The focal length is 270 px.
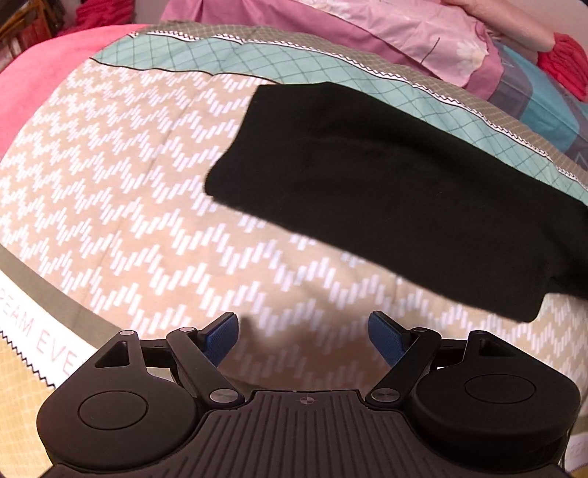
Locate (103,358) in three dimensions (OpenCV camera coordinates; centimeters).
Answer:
(-6.9, 3.8, 7.1)

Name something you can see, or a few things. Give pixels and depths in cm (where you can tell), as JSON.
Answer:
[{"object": "pink pillow", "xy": [386, 33], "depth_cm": 53.7}, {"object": "pink blanket", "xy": [44, 74]}, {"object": "patterned bedspread", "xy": [128, 176], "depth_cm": 20.3}, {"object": "black pants", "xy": [386, 191], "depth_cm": 21.6}]

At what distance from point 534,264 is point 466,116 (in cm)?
19.7

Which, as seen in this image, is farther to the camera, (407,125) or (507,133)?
(507,133)

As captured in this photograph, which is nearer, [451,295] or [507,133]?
[451,295]

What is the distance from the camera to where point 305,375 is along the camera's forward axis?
159mm

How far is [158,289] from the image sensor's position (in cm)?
17.1

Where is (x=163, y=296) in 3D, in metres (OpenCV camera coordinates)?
(-0.097, 0.032, 0.169)

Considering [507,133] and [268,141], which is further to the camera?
[507,133]

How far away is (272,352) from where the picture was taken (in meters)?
0.16

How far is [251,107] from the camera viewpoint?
0.22 meters

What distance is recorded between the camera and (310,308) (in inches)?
7.09

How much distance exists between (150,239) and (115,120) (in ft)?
0.54

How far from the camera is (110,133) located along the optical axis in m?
0.21

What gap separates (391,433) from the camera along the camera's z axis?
0.05 metres

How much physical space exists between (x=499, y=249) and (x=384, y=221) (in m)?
0.12

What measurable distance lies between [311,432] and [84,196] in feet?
0.86

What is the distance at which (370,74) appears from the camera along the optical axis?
11.08 inches
